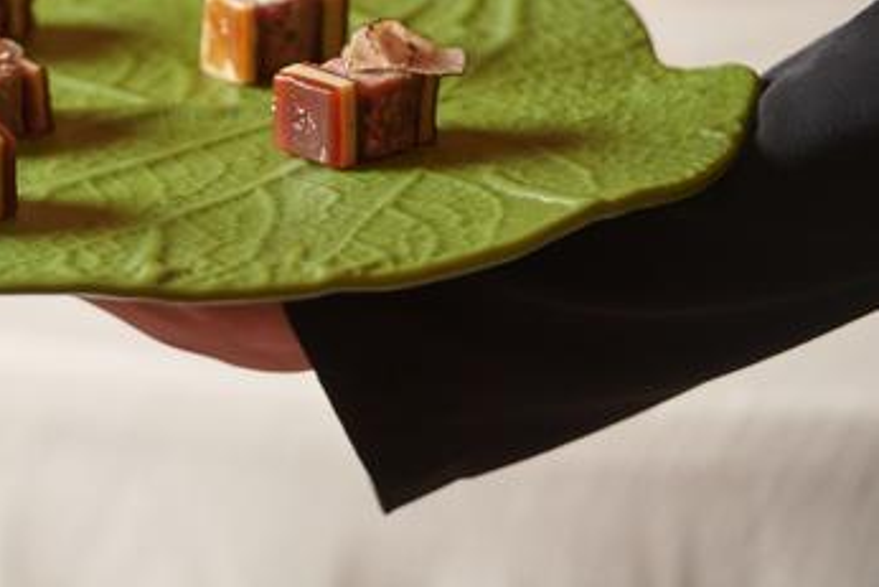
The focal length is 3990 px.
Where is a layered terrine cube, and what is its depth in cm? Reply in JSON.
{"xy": [362, 100], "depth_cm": 98.6}
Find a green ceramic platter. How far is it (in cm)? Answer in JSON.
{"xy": [113, 146], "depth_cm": 102.6}
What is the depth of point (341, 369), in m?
0.999
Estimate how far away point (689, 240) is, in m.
1.014
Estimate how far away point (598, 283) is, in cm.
101.7
